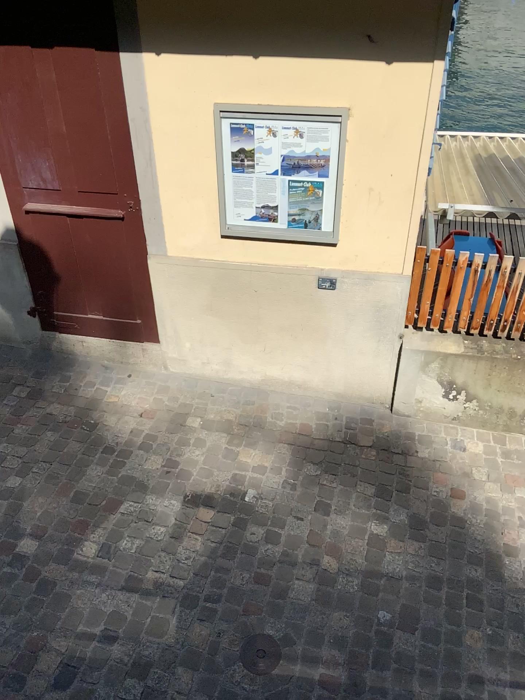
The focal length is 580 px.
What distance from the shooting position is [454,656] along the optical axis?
2.70m

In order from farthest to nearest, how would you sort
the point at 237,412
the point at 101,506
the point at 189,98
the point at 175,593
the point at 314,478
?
the point at 237,412, the point at 314,478, the point at 101,506, the point at 189,98, the point at 175,593

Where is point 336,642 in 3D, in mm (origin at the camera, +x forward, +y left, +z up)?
(2730, -341, -1382)

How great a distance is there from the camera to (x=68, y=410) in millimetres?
3922

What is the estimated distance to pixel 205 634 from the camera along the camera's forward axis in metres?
2.74

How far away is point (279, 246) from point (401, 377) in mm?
1180

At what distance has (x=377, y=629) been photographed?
110 inches

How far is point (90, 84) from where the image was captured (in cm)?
314

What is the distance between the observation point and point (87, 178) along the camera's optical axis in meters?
3.47

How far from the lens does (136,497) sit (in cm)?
338

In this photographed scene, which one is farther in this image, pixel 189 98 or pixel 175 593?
pixel 189 98

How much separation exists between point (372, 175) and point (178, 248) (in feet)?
4.13

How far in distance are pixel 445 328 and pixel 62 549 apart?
2554mm

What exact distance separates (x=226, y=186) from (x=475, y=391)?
2.03 meters

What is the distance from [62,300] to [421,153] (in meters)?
2.57

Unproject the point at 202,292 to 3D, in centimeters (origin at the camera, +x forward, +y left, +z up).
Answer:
(378, 40, 36)

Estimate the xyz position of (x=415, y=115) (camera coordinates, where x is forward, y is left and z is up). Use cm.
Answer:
(293, -77, 117)

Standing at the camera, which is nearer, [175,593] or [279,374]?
[175,593]

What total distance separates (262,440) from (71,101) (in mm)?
2304

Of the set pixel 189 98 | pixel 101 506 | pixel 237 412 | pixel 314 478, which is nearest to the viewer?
pixel 189 98

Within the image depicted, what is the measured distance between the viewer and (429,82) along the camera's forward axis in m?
2.81

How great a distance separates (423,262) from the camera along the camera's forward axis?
3436 mm

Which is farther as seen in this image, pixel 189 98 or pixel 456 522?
pixel 456 522
